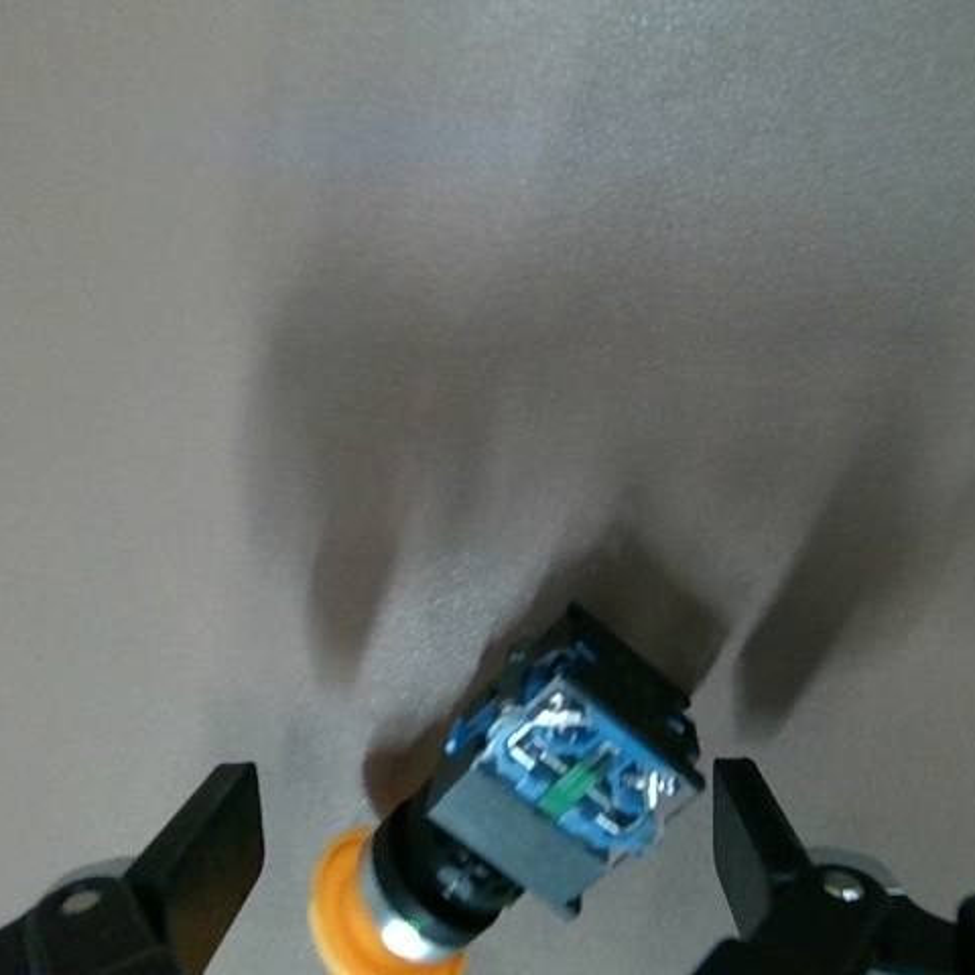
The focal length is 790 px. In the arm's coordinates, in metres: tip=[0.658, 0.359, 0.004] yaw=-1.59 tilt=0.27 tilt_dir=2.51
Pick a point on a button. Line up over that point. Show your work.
Button: pixel (525, 803)
Spot straight below the gripper: (487, 776)
Offset right in the picture: about 0.012 m
Offset up in the picture: about 0.013 m, ignoring height (the point only appears below the landing spot because of the viewpoint)
Picture right, in the arm's axes = (cos(yaw), sin(yaw)) = (cos(-1.59), sin(-1.59)) = (-0.019, -1.000)
Picture up, in the arm's axes = (-sin(yaw), cos(yaw)) = (1.000, -0.019)
Move = offset right * picture right + offset up * picture up = 0.012 * (-0.019, -1.000) + 0.013 * (1.000, -0.019) = (0.013, -0.012) m
New position = tip + move = (0.658, 0.359) + (0.013, -0.012) = (0.671, 0.347) m
Length of the move = sqrt(0.013^2 + (-0.012)^2) = 0.018 m
Already lined up (within 0.02 m)? 0.018 < 0.02, so yes
